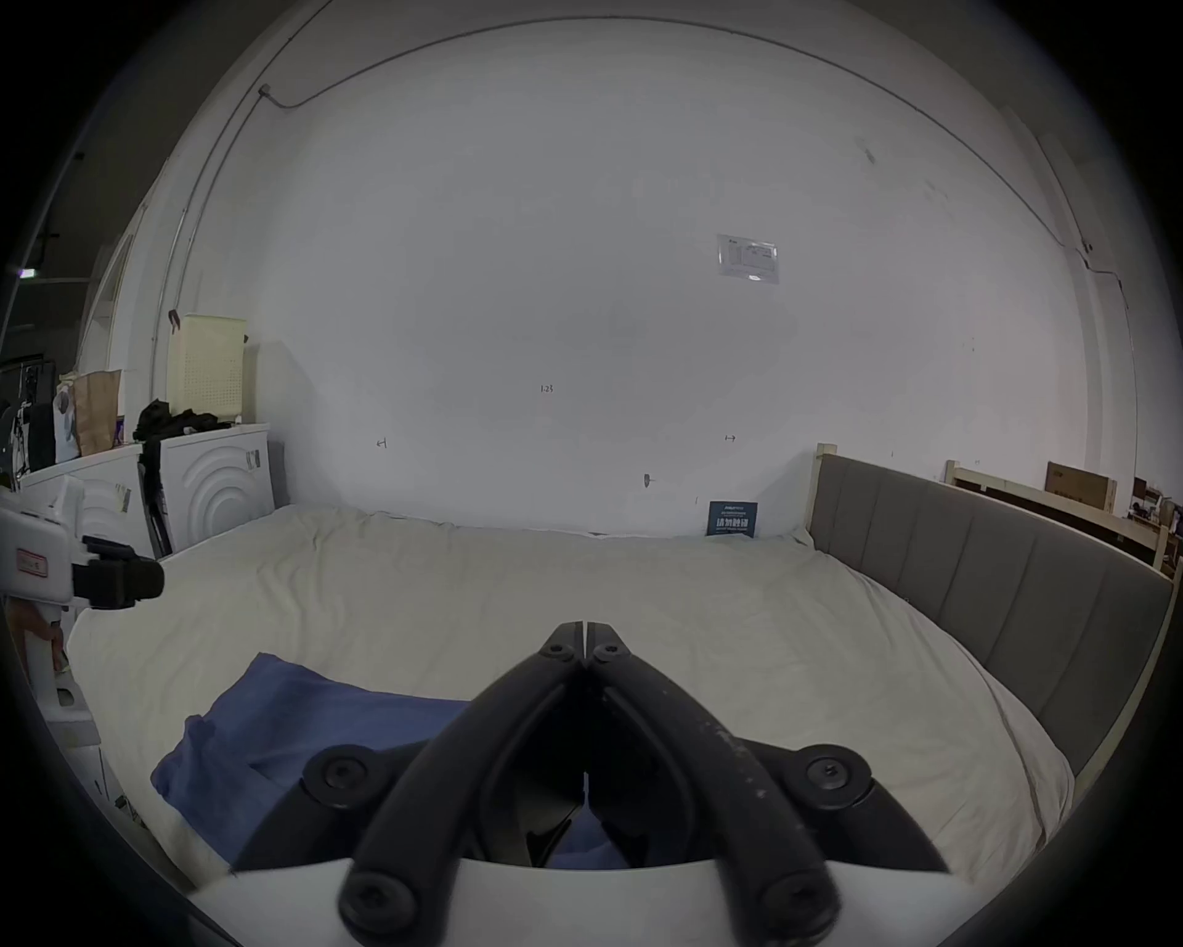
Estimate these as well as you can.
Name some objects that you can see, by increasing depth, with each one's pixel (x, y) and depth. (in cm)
1. white paper notice: [750, 259], 97.9 cm
2. dark blue sign: [724, 517], 113.6 cm

